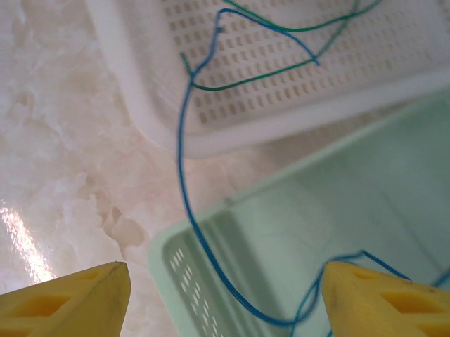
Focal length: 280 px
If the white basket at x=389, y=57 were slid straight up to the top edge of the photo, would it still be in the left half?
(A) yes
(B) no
B
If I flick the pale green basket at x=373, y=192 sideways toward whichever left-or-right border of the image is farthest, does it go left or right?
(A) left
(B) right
A
